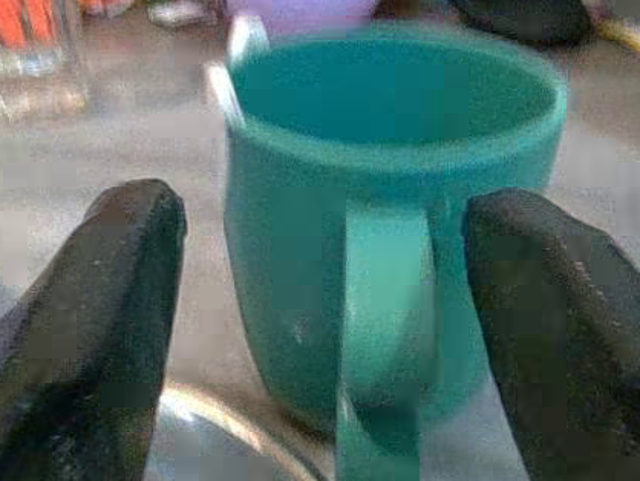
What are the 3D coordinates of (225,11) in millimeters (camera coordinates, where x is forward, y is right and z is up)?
(435, -68, 164)

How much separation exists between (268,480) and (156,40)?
0.419m

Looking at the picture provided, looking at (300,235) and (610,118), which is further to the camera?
(610,118)

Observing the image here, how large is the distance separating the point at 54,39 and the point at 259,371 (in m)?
0.246

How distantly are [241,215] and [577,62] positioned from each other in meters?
0.365

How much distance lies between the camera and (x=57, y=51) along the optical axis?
1.073 ft

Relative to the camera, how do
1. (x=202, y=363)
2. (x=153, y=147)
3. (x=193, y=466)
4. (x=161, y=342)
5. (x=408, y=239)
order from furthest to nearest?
(x=153, y=147) > (x=202, y=363) > (x=193, y=466) > (x=408, y=239) > (x=161, y=342)

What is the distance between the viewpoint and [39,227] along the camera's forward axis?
0.815 feet

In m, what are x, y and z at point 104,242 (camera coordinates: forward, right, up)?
(0.073, -0.026, 0.000)

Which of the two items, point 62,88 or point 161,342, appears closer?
point 161,342

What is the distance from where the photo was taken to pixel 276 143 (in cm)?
11.7

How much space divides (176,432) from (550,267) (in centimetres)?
9.1

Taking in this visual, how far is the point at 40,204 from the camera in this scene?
0.264 m

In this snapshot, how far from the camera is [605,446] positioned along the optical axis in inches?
2.62

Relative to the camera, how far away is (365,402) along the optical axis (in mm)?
104

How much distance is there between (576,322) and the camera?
69 millimetres

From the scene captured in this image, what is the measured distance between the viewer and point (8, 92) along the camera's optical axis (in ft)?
1.094

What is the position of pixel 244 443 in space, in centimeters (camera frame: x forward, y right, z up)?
(12.8, -1.6, -4.1)

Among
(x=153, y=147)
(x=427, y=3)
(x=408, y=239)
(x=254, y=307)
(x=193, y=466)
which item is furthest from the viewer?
(x=427, y=3)

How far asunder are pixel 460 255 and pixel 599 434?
0.061 meters

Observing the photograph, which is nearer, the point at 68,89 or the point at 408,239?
the point at 408,239

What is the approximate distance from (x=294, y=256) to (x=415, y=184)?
33 mm

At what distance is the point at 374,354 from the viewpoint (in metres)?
0.096
